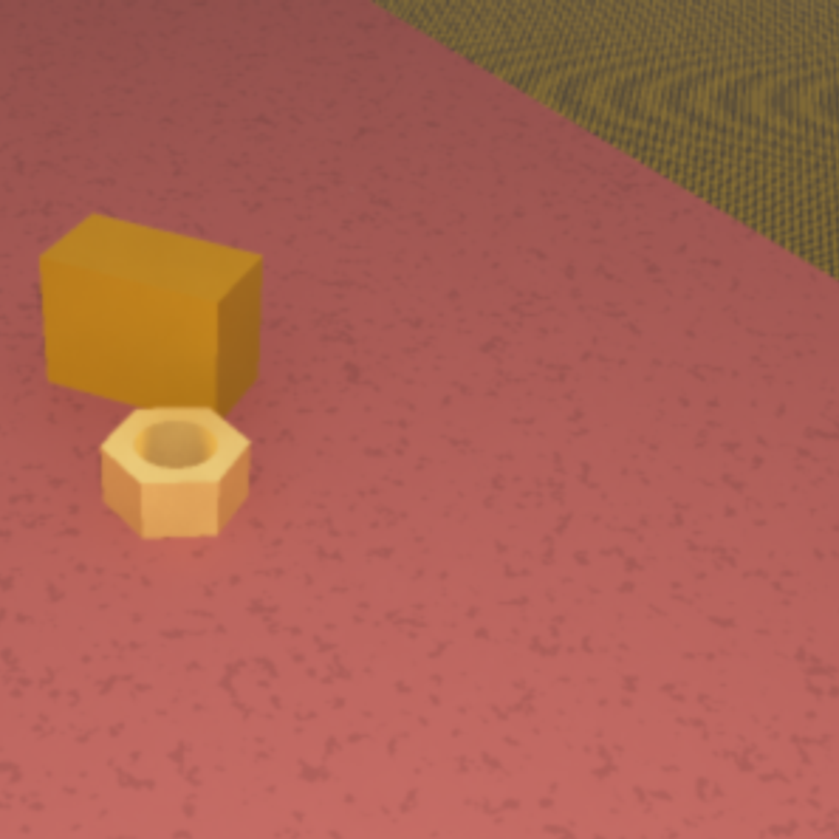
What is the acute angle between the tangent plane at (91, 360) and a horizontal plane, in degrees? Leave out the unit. 90
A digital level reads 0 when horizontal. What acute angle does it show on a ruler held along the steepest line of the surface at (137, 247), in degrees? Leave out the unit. 0
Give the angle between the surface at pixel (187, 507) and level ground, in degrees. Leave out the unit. 90
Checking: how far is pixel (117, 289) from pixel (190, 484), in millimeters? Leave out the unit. 66
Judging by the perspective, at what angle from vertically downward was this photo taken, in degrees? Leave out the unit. 57
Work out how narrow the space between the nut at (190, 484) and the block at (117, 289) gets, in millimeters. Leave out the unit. 16
